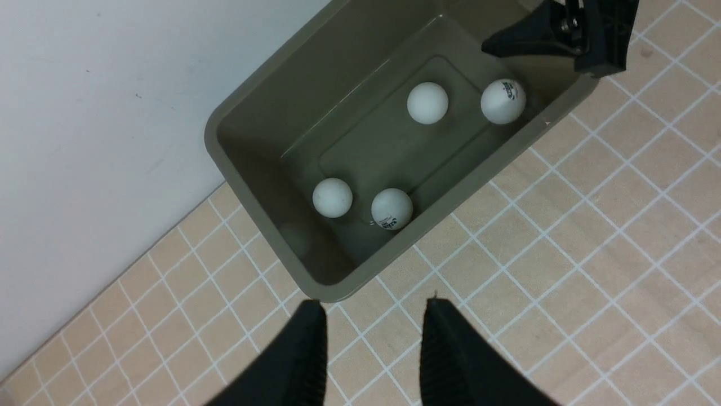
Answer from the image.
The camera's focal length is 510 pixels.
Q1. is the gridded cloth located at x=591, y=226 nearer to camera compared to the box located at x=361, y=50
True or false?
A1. true

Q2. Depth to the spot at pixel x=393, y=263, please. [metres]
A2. 0.495

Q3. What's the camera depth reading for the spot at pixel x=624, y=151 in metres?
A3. 0.462

